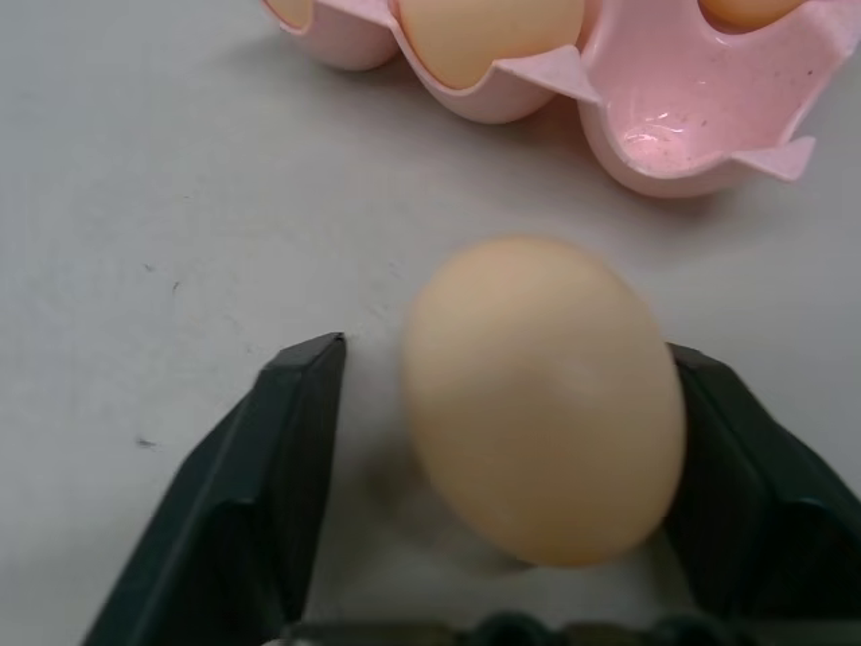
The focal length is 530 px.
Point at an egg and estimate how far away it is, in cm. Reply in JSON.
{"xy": [542, 393], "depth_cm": 6.1}
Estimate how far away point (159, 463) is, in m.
0.088
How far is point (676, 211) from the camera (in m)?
0.116
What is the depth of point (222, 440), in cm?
6.8
